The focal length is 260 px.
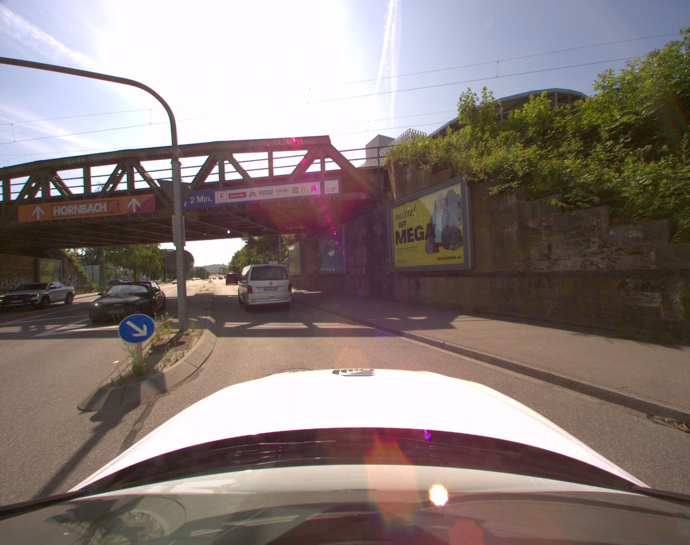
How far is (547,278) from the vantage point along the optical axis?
20.0ft

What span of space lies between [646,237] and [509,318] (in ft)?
9.64

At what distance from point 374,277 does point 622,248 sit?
28.5 feet

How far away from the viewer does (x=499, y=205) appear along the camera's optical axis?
23.4 feet

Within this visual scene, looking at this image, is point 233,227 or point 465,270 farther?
point 233,227

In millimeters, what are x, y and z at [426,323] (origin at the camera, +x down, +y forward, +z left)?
(1332, 6600, -1964)

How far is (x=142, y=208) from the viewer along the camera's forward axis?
1446cm

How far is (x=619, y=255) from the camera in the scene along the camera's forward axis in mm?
5060

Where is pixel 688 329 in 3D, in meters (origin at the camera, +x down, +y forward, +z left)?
(0.97, 4.31, -5.65)

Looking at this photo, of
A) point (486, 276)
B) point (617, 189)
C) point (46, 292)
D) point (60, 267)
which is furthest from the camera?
point (60, 267)

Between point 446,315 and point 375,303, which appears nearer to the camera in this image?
point 446,315

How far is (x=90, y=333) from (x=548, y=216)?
12.6 meters

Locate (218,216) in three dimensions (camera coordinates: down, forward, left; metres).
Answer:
(-3.62, 17.29, 8.78)

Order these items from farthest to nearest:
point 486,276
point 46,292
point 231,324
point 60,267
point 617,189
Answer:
point 60,267
point 46,292
point 231,324
point 486,276
point 617,189

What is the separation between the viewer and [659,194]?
5.39 m

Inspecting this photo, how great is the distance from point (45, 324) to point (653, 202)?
1762 cm

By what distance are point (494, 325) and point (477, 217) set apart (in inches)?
129

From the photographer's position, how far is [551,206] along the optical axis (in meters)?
5.98

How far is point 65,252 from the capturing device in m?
29.4

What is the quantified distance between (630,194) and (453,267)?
13.3ft

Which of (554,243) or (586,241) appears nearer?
(586,241)

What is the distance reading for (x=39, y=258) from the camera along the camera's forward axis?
24336mm

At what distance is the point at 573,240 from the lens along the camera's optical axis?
225 inches
